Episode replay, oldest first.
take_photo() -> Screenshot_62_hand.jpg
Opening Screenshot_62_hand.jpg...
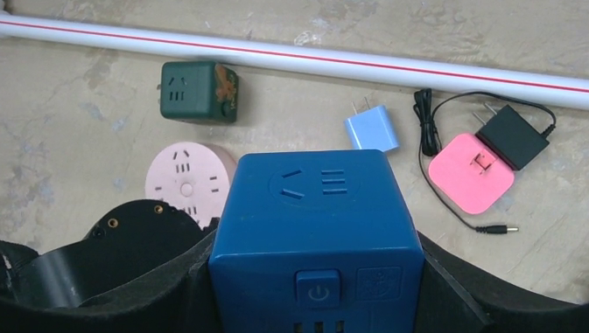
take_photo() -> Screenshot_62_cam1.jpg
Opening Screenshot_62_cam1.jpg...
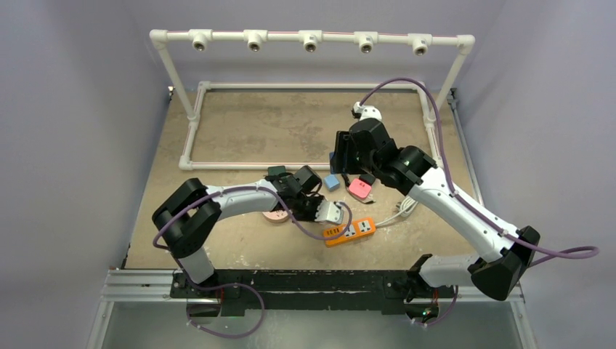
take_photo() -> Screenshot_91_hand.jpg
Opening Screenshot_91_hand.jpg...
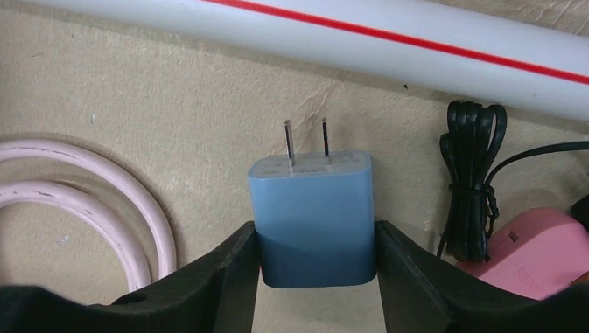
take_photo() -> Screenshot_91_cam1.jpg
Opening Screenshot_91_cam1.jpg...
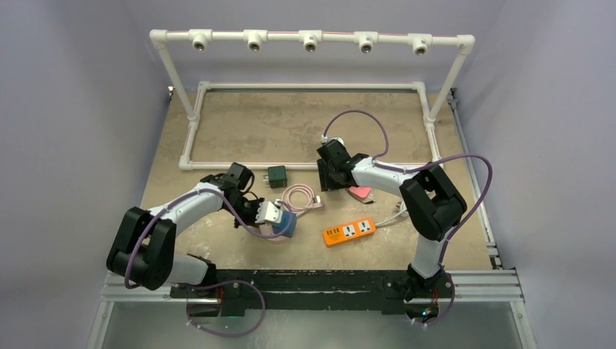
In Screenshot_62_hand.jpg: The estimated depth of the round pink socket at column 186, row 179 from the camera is 0.394 meters.
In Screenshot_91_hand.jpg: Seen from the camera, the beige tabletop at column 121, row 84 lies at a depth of 0.147 meters.
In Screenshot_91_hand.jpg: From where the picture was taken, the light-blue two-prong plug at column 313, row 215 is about 0.123 meters away.
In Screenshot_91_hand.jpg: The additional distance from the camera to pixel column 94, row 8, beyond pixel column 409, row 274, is 0.028 meters.
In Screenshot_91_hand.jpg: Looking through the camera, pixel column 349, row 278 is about 0.129 meters away.
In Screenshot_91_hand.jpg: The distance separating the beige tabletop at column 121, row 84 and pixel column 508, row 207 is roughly 0.155 meters.
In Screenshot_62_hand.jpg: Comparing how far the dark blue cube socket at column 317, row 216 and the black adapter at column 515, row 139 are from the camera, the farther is the black adapter.
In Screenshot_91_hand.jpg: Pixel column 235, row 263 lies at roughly 0.104 meters from the camera.
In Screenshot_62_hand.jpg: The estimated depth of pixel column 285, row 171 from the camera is 0.128 meters.
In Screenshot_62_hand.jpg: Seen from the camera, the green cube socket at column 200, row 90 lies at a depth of 0.368 meters.
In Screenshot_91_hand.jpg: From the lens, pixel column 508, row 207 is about 0.142 meters away.
